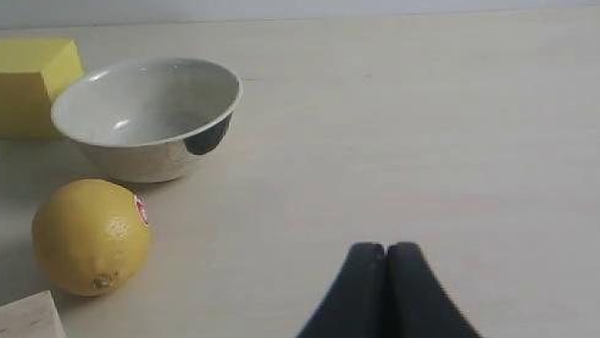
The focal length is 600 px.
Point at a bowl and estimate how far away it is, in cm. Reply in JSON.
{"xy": [144, 118], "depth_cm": 47.4}
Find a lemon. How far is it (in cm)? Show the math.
Pixel: (90, 230)
Edges: (52, 197), (130, 275)
Size in pixels = sqrt((130 - 52)^2 + (275 - 197)^2) = 110 px
Physical size: about 5.9 cm
Distance from the camera = focal length * physical size / size in pixels = 600 * 5.9 / 110 = 32.2 cm
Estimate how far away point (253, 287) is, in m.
0.350
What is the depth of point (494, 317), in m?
0.334
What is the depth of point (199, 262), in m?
0.366
